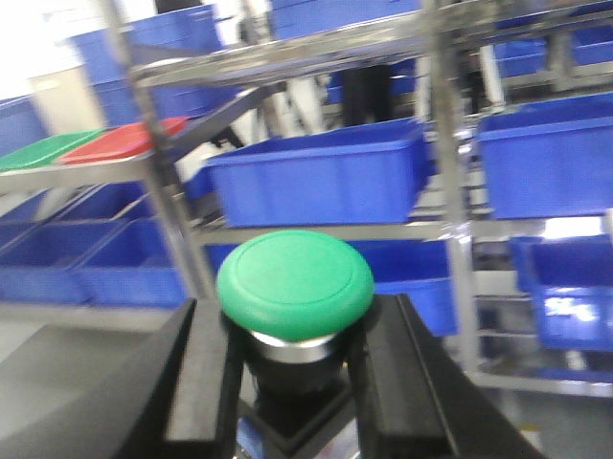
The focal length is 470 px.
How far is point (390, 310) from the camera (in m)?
0.107
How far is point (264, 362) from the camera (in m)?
0.105
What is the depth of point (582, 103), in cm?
104.9
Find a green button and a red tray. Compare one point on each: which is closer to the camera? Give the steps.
Green button: pixel (292, 284), depth ≈ 10.5 cm
Red tray: pixel (128, 141), depth ≈ 128.9 cm
Comparison: 10.5 < 128.9
Answer: green button
